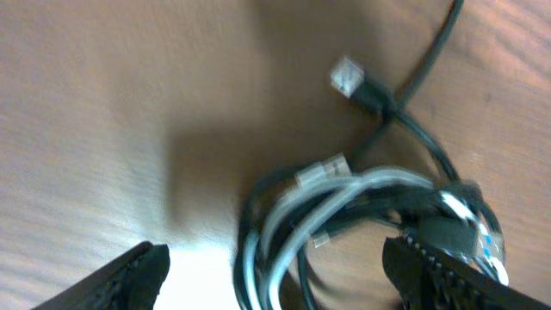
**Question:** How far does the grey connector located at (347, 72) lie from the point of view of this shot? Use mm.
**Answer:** Depth: 149 mm.

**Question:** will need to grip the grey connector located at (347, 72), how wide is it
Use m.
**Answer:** 0.016 m, roughly.

